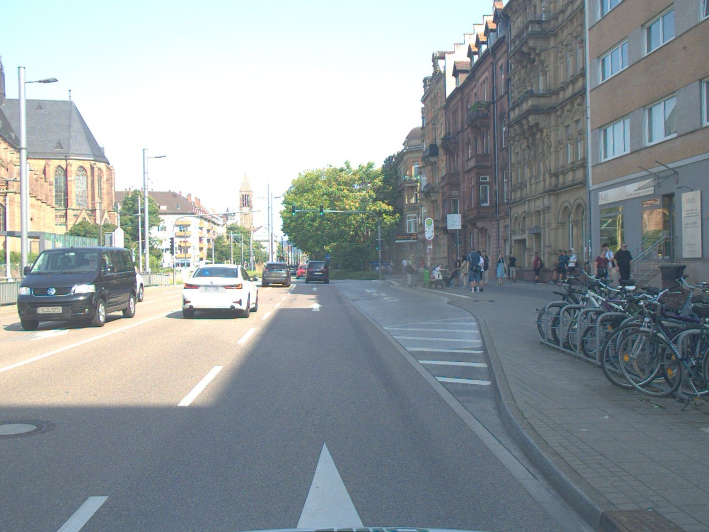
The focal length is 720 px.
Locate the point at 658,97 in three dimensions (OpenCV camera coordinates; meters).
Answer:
(11.65, -6.17, 27.77)

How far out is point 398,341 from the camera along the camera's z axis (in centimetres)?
1384

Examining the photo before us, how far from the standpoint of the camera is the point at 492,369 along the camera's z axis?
32.7ft

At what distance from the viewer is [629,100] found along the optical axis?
3024cm

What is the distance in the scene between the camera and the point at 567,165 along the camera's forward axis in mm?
38249

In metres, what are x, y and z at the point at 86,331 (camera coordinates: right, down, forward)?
(-6.05, 1.41, 15.96)

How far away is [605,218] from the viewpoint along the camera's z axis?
33798 millimetres

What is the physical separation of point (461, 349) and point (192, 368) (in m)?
4.60

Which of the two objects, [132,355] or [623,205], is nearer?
[132,355]

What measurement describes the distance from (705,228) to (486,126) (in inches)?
1137

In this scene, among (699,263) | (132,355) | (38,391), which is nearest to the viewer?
(38,391)

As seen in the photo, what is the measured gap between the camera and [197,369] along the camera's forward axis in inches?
396

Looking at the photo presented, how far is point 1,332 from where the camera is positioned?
54.0ft

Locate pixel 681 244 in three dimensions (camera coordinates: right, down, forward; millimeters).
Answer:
(11885, -738, 26353)

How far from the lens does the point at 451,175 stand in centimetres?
6334

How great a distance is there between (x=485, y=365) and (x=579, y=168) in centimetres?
2752

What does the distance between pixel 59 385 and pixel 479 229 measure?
159 feet

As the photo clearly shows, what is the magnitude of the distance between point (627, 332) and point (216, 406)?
4.71 m

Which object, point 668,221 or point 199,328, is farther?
point 668,221

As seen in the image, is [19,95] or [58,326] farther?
[19,95]

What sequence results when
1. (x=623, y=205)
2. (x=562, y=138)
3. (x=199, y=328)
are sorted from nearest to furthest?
(x=199, y=328), (x=623, y=205), (x=562, y=138)

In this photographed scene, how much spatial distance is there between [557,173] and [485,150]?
15.5 meters

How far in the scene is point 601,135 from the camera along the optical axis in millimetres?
33590
